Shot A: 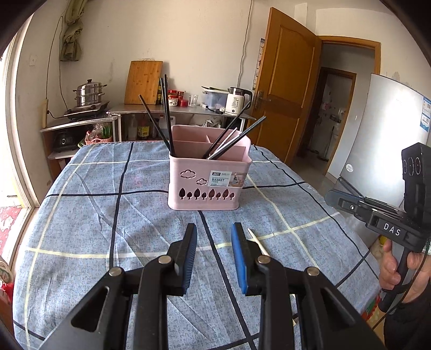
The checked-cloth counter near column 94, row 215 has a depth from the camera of 0.251 m.
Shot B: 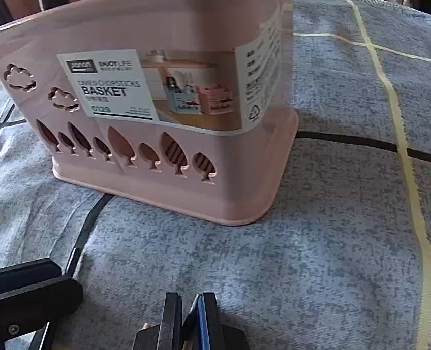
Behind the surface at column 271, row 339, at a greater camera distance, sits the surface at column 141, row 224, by 0.044 m.
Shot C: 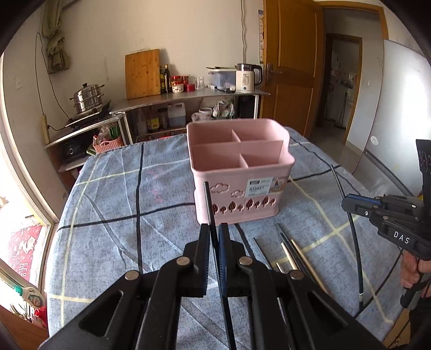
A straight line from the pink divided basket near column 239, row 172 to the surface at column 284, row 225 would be 0.134 m long.
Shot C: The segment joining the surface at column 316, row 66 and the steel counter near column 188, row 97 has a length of 1.399 m.
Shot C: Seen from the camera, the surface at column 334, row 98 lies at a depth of 2.607 m.
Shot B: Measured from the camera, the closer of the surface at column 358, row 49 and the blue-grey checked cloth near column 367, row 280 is the blue-grey checked cloth near column 367, row 280.
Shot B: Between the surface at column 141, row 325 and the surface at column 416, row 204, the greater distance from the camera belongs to the surface at column 416, row 204.
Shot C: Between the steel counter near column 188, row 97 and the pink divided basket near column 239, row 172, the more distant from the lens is the steel counter.
